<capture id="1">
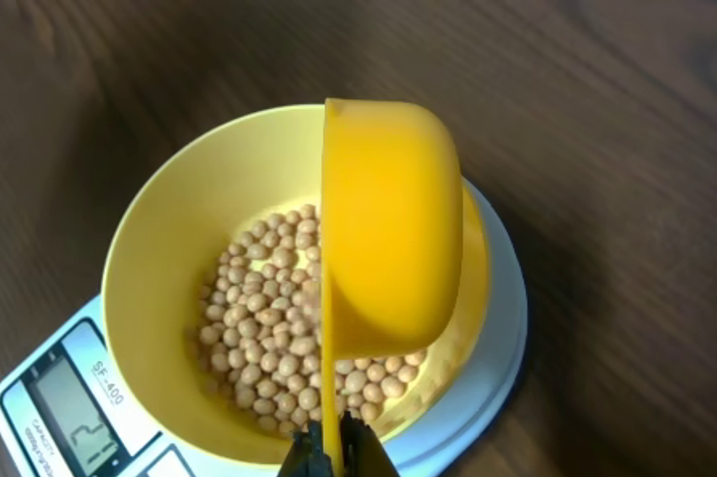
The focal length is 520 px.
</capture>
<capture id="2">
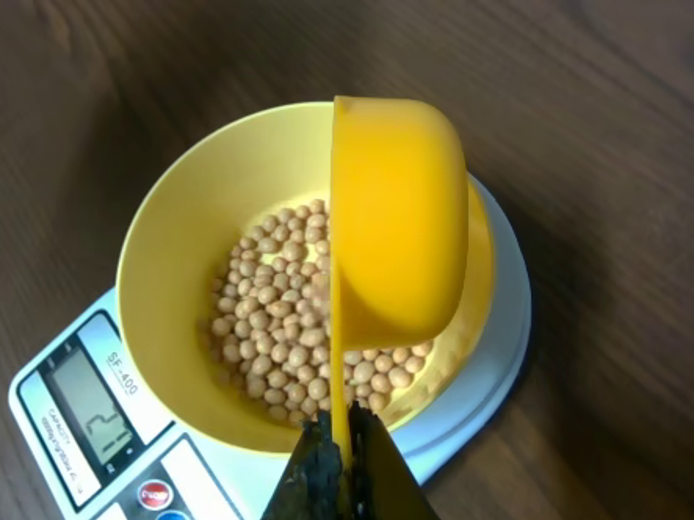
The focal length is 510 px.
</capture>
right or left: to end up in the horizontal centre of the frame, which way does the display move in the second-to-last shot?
Right
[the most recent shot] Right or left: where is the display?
Left
